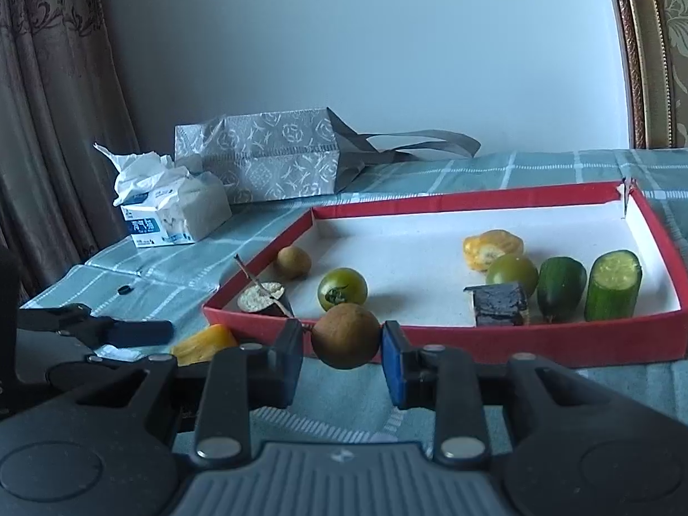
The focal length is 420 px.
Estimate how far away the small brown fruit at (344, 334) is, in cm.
13.6
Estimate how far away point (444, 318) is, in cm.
26.3
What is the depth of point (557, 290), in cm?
22.0
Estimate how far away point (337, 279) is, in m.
0.28
